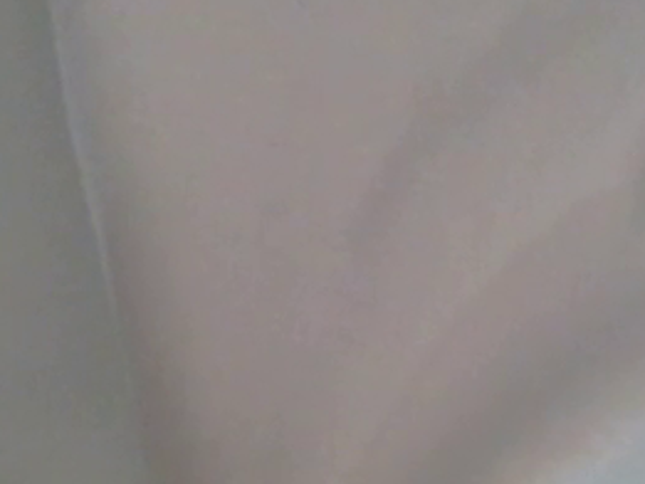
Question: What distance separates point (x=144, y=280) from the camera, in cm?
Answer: 19.3

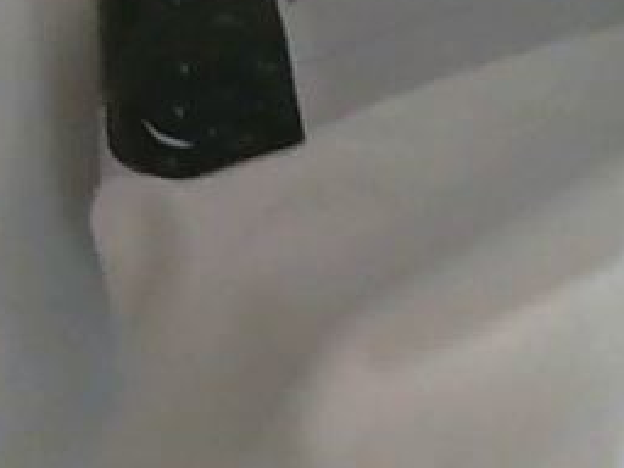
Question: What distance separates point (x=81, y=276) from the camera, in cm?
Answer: 15.7

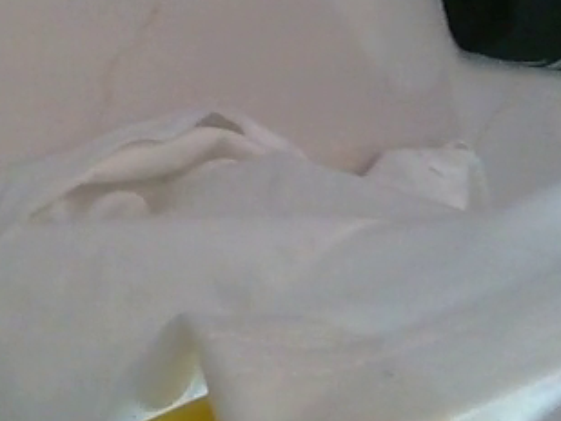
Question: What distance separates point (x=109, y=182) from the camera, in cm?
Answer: 32.5

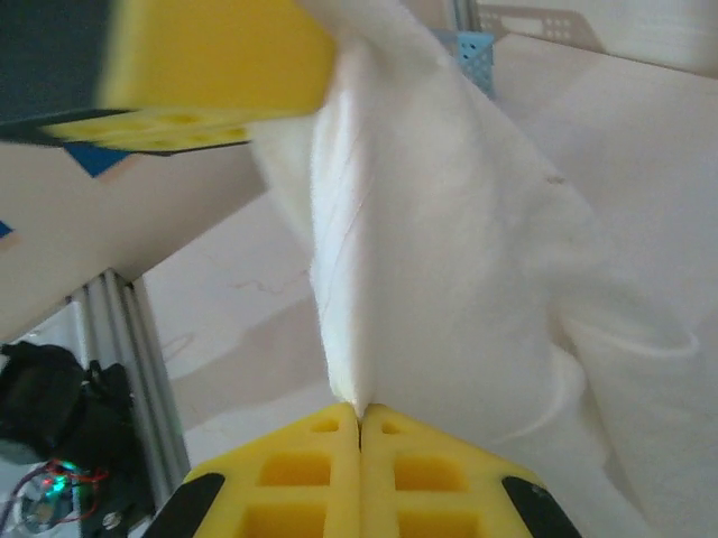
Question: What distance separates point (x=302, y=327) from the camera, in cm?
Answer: 47.2

